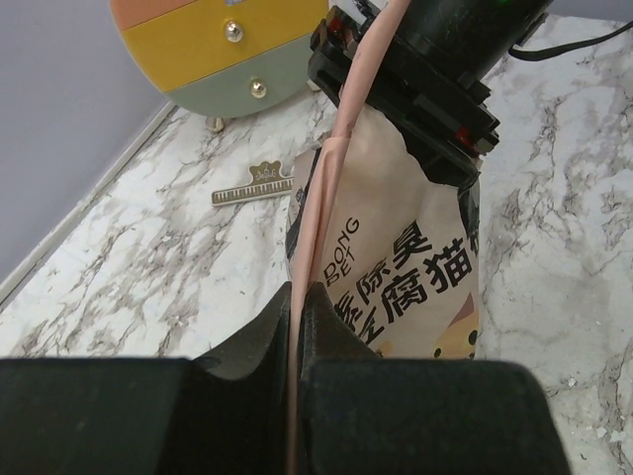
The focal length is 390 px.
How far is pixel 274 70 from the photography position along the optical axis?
1.594 ft

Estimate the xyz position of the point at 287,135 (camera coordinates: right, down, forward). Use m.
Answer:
(-0.044, -0.145, 0.523)

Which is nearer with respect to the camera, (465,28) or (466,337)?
(465,28)

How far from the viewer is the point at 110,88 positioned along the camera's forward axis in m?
0.543

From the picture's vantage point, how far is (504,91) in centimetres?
47.7

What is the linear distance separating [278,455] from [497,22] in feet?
0.590

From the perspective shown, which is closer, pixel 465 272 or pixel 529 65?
pixel 465 272

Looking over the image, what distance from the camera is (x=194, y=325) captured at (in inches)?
16.38

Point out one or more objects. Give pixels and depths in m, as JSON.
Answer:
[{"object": "small tan toothed clip", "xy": [255, 182], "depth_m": 0.476}]

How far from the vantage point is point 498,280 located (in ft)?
1.209

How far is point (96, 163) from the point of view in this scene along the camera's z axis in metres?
0.566

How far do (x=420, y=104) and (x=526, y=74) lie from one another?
0.400m

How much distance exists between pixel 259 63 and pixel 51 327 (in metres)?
0.403

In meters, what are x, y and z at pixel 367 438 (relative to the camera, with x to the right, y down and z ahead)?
(0.004, 0.015, 0.029)

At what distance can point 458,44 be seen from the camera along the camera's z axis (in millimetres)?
167

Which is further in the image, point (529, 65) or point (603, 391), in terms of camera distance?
point (529, 65)

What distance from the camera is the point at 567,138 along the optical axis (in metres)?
0.426

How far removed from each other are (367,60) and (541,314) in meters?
0.301
